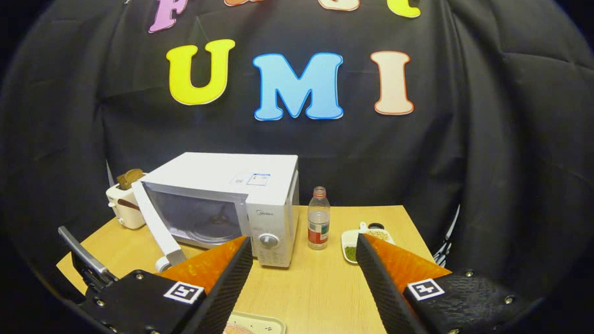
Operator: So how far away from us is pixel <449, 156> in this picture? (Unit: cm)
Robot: 70.4 centimetres
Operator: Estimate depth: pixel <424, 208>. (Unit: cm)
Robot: 80.7 centimetres
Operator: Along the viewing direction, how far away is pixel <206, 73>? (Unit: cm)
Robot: 73.8 centimetres
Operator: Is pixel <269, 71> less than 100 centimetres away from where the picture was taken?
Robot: yes
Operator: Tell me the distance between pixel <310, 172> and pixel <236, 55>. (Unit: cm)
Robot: 62.9 centimetres
